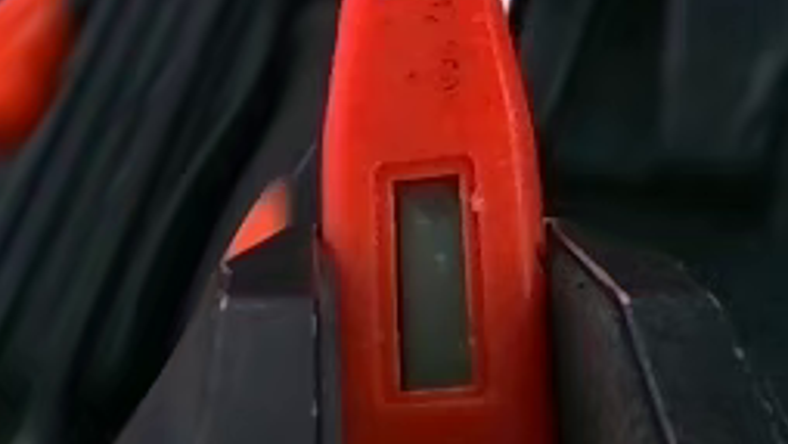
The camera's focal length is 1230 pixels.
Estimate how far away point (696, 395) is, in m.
0.07
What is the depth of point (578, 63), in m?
0.19
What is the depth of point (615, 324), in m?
0.08
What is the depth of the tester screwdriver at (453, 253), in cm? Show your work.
Actual span ≈ 1.5 cm
Edge pixels: (331, 258), (542, 251)
Apparent span = sqrt((542 - 331)^2 + (258 - 251)^2) = 211 px
Depth = focal length * actual span / apparent span = 1230 * 1.5 / 211 = 8.7 cm
